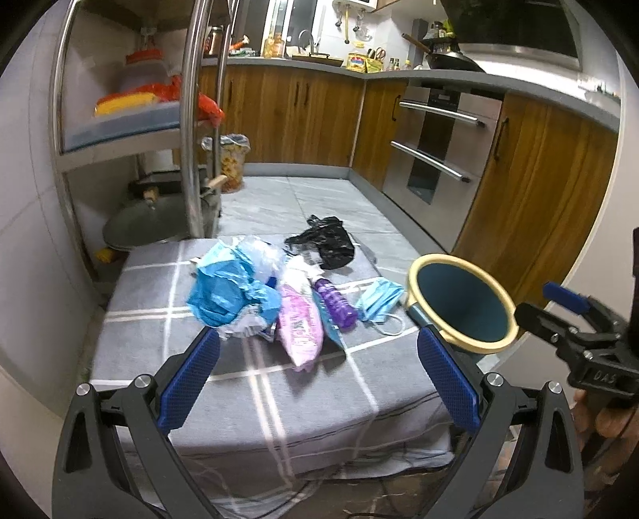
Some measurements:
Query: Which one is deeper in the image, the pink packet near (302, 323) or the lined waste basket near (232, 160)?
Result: Ranking the lined waste basket near (232, 160) and the pink packet near (302, 323) by depth, the farther comes out as the lined waste basket.
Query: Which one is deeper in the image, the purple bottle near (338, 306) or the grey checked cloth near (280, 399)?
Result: Ranking the grey checked cloth near (280, 399) and the purple bottle near (338, 306) by depth, the farther comes out as the purple bottle.
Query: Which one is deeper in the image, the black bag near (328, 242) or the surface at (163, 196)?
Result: Ranking the surface at (163, 196) and the black bag near (328, 242) by depth, the farther comes out as the surface at (163, 196).
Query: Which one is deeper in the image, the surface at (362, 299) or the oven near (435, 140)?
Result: Ranking the oven near (435, 140) and the surface at (362, 299) by depth, the farther comes out as the oven near (435, 140).
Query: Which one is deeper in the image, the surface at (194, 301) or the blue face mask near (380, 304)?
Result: Ranking the blue face mask near (380, 304) and the surface at (194, 301) by depth, the farther comes out as the blue face mask near (380, 304).
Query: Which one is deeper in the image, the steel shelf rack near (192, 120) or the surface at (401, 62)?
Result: Ranking the surface at (401, 62) and the steel shelf rack near (192, 120) by depth, the farther comes out as the surface at (401, 62).
